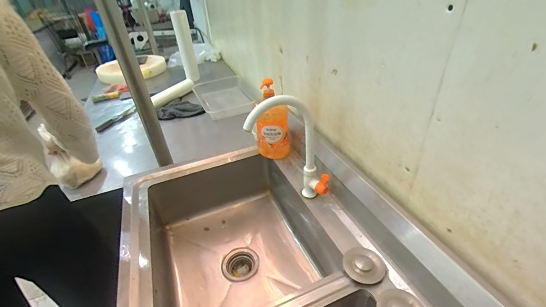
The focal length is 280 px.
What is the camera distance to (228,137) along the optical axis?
1342mm

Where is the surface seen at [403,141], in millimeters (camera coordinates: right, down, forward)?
(259, -25, 554)

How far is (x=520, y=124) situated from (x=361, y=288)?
396mm

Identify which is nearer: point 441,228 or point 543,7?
point 543,7

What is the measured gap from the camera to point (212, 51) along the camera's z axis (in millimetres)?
2020

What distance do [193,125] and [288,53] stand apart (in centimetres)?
60.5

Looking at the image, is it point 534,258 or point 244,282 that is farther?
point 244,282

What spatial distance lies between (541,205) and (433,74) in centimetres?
23.6

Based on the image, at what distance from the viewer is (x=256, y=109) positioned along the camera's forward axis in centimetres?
60.1

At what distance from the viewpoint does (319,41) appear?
0.756 meters

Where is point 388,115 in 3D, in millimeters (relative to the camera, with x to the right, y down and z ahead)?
(238, -79, 576)

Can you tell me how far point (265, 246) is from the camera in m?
0.897

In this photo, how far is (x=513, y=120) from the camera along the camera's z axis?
36.2 cm

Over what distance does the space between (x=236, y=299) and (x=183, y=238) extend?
299mm

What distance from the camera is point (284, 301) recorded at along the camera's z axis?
550mm

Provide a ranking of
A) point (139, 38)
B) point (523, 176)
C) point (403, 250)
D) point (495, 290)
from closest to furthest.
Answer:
1. point (523, 176)
2. point (495, 290)
3. point (403, 250)
4. point (139, 38)

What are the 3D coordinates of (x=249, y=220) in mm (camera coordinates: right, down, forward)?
(-83, 240, 1001)

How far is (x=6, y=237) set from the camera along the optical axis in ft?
2.106

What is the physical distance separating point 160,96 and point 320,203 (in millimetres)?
1125

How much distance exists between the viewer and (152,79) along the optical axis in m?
1.906

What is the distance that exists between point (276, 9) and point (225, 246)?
2.688 ft

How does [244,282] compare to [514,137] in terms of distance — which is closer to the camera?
[514,137]

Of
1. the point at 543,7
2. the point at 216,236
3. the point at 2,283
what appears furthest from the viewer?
the point at 216,236
